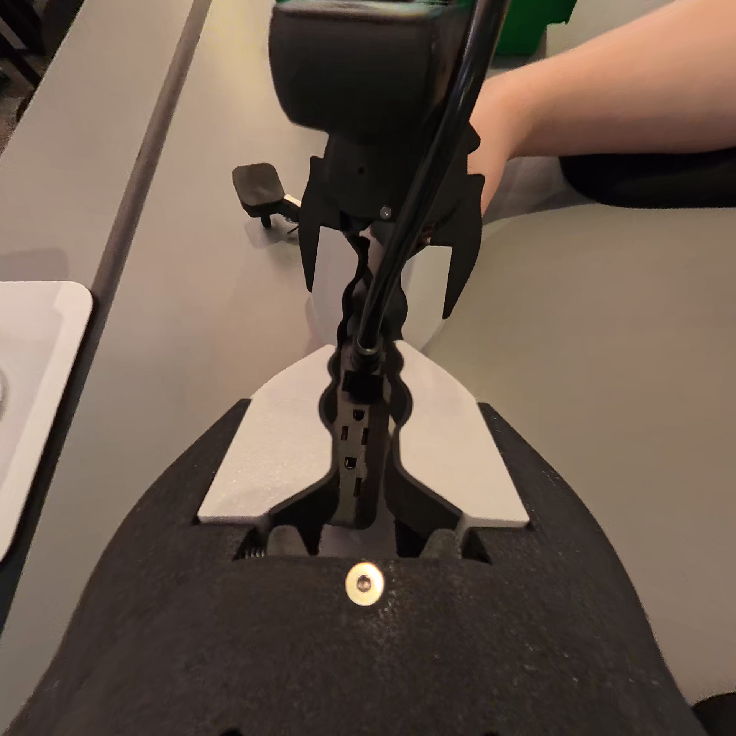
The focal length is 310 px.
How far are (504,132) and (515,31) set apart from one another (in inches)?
8.63

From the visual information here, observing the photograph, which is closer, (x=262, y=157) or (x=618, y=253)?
(x=618, y=253)

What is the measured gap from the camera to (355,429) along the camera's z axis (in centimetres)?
19.0

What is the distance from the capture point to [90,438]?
22.4cm

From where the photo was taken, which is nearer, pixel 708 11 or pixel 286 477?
pixel 286 477

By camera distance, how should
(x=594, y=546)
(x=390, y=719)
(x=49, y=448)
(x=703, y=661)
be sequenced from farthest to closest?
1. (x=49, y=448)
2. (x=703, y=661)
3. (x=594, y=546)
4. (x=390, y=719)

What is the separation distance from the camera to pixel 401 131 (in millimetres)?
80

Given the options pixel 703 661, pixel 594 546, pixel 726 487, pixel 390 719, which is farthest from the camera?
pixel 726 487

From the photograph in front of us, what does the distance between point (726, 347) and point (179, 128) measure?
0.512 m

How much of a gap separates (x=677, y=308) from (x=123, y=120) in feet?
1.787

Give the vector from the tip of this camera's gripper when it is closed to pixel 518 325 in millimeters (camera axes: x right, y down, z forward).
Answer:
(113, -23, 87)

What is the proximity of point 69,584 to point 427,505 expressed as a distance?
10.37 inches

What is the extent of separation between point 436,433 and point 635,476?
193mm

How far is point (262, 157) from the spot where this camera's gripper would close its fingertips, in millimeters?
270

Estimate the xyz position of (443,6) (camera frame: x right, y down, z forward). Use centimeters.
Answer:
(1.8, -8.8, 7.5)

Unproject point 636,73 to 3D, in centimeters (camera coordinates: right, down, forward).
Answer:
(16.8, -18.4, 19.3)

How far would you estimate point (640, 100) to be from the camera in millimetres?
200

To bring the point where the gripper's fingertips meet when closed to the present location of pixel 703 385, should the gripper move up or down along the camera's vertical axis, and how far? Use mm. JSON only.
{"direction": "down", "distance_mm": 20}

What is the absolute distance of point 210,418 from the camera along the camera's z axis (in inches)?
8.80

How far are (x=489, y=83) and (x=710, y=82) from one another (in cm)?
14.1

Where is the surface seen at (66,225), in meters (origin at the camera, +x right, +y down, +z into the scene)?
(-0.282, -0.133, 0.289)

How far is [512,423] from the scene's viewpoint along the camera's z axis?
209 millimetres

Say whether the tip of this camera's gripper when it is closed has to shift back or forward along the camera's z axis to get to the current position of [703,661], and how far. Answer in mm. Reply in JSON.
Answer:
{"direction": "forward", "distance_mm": 21}

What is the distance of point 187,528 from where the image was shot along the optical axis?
60 millimetres

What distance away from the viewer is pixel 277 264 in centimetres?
26.1

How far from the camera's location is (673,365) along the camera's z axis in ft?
0.701

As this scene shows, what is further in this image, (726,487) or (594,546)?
(726,487)
